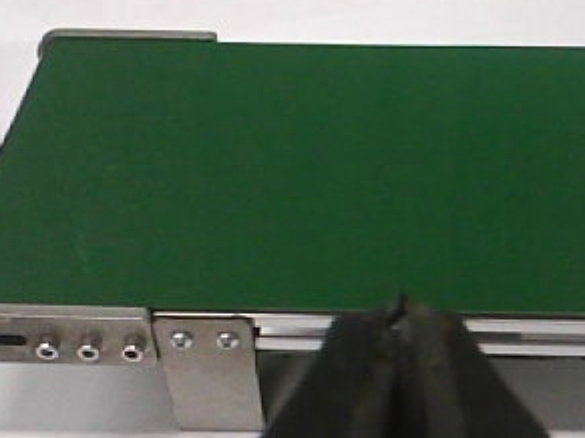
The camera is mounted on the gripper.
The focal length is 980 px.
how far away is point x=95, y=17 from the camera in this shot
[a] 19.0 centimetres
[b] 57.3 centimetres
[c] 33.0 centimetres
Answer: [b]
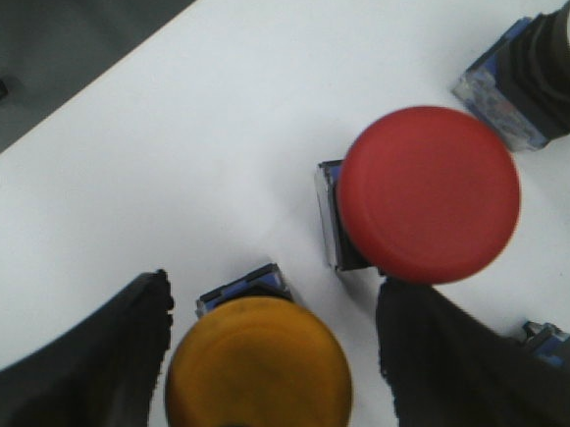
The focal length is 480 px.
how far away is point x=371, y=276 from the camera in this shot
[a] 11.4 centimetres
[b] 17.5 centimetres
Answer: [b]
